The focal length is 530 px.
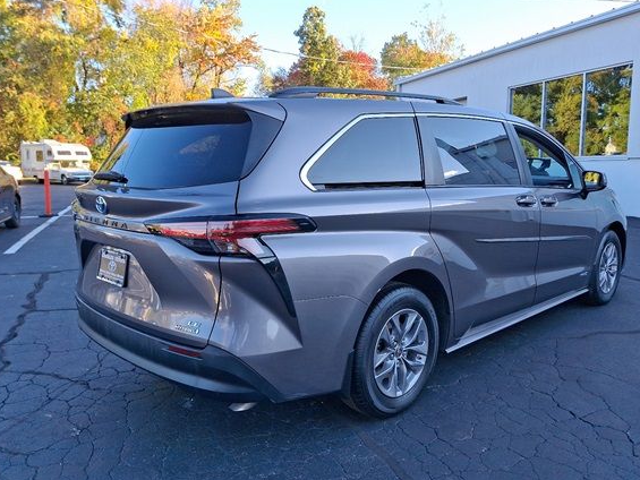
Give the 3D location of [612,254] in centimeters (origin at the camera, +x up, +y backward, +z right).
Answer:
(-14, -535, 298)

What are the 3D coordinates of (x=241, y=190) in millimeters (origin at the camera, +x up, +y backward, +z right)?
(229, -2481, -363)

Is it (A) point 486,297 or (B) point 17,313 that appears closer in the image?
(A) point 486,297

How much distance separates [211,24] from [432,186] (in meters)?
39.2

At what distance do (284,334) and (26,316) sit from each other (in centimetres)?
373

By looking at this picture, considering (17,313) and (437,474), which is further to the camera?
(17,313)

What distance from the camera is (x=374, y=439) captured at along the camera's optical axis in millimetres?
2911

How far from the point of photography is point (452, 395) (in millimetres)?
3420

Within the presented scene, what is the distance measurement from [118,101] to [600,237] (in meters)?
33.6

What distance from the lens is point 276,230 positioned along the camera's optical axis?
248cm

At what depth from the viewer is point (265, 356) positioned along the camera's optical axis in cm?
248

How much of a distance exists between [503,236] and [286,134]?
1892mm

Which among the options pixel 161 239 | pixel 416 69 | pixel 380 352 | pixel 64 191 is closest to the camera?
pixel 161 239

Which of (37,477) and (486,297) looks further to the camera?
(486,297)

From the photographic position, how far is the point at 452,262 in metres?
3.31

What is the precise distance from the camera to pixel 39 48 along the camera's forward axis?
30.6m

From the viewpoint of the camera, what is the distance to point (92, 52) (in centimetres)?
3240

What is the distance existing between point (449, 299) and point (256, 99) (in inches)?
66.6

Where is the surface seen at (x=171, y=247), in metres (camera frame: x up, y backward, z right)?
(-0.04, -2.53, -0.70)

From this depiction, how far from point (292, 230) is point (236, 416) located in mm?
1345

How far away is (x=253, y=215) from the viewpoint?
7.98 ft

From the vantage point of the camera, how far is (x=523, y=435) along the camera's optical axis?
2935mm

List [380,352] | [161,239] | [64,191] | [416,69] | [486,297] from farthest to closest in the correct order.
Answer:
[416,69], [64,191], [486,297], [380,352], [161,239]
